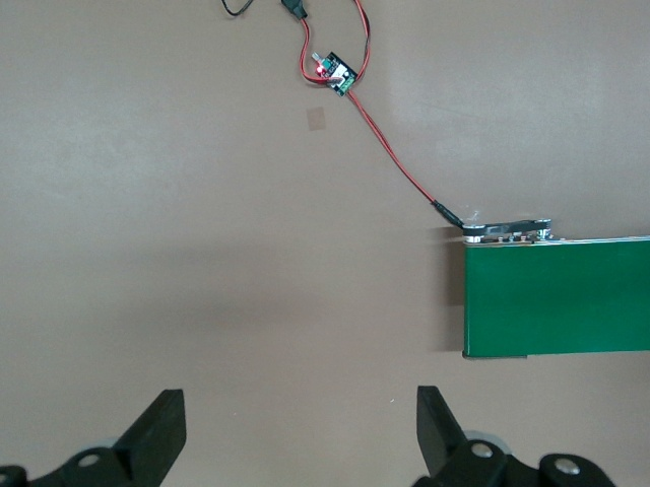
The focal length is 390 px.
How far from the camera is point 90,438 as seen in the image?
2.120ft

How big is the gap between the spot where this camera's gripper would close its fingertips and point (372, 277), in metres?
0.42

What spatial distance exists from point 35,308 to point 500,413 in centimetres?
74.4

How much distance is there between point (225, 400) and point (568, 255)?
0.54m

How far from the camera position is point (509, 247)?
1.621ft

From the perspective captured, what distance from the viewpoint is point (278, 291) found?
58.9 cm

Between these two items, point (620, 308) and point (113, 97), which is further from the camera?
point (113, 97)

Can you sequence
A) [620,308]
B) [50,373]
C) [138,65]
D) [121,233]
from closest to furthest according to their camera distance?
[620,308] → [138,65] → [121,233] → [50,373]

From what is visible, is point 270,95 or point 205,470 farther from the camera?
point 205,470

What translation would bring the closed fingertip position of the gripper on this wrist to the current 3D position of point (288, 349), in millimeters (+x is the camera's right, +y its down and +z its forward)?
(-50, 94, 440)

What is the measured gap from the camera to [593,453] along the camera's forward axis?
0.61 metres

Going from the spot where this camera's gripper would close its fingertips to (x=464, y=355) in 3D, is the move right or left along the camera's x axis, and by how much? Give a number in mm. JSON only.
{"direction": "right", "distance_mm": 194}

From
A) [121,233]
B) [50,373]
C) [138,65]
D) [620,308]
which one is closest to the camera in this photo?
[620,308]

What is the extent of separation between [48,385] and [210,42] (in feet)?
1.94

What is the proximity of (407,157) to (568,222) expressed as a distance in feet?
0.81

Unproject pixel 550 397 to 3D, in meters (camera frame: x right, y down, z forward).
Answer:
(0.342, 0.230, 0.599)

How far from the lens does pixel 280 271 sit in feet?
1.91

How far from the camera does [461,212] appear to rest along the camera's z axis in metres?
0.56

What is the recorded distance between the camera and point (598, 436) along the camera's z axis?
0.61m

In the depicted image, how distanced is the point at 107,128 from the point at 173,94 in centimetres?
10.8

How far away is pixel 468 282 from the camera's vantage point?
0.51 m

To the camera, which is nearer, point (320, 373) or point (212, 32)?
point (212, 32)

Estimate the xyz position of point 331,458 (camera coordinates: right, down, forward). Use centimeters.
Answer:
(0.6, 34.1, 63.4)

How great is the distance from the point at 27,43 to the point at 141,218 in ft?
0.92

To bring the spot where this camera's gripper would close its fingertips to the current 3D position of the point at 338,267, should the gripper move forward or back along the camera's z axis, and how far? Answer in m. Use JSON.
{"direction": "forward", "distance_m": 0.414}

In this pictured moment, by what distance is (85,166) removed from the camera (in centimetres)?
56.7

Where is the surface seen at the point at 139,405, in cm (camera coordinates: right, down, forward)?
(-30.5, 25.5, 63.2)
